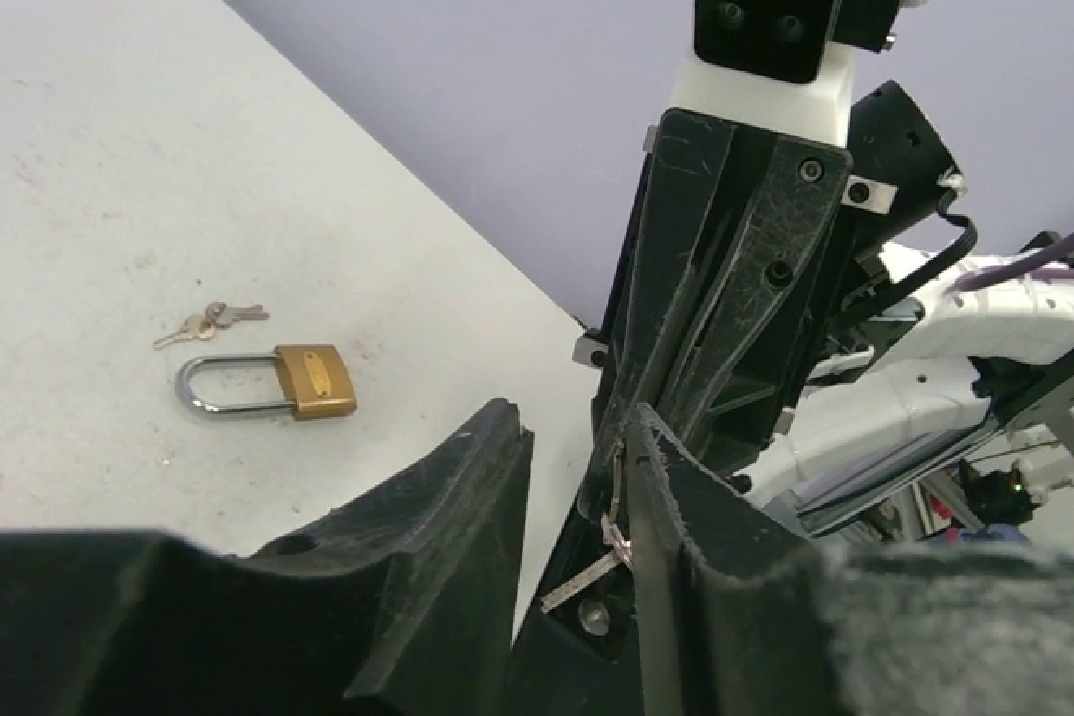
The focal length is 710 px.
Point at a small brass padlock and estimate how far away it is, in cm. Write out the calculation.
Location: (309, 367)
Opposite edges: (178, 394), (348, 377)
Apparent span = sqrt((348 - 178)^2 + (394 - 377)^2) = 171 px
True span ≈ 11.2 cm
Depth = focal length * true span / apparent span = 710 * 11.2 / 171 = 46.5 cm
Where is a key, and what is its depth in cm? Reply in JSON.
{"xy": [200, 327], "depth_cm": 48.4}
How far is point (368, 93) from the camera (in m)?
0.803
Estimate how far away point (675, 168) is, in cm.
20.8
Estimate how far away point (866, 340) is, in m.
0.350
